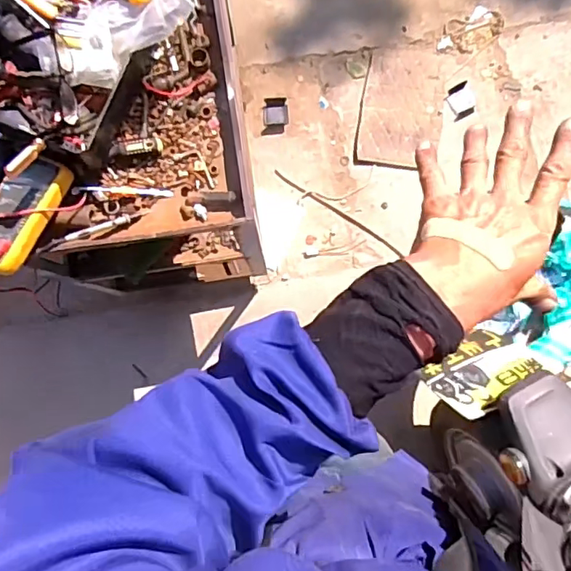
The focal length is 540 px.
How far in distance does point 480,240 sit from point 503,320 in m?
1.066

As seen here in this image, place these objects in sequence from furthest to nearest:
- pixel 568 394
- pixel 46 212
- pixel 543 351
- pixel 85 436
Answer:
pixel 543 351
pixel 568 394
pixel 46 212
pixel 85 436

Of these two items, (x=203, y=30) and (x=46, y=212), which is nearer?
(x=46, y=212)

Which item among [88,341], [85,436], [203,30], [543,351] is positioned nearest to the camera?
[85,436]

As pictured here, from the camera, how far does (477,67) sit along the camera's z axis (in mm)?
1455

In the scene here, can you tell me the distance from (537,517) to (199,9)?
0.961 m

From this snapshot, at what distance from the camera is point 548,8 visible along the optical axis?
146.3 cm

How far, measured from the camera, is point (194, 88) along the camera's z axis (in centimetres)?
80.5

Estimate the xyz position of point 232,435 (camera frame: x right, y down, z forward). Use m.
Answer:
(-0.030, 0.085, 0.302)

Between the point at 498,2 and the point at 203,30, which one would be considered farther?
the point at 498,2

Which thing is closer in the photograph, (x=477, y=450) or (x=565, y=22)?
(x=477, y=450)

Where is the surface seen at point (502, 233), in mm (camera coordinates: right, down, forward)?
(149, -36, 375)

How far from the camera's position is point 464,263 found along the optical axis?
0.359 metres

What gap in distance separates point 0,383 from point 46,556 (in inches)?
53.13

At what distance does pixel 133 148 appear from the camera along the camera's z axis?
783 mm

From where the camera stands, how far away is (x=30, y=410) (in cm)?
141.2

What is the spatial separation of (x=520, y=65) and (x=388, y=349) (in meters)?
1.391

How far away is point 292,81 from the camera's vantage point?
1.470 metres

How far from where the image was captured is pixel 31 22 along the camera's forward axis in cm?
73.9

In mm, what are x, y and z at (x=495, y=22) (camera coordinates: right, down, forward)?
(557, -701, 1461)

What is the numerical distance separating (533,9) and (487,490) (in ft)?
4.040

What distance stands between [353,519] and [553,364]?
1.004 metres

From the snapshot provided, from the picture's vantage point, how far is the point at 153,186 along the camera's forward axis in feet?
2.619
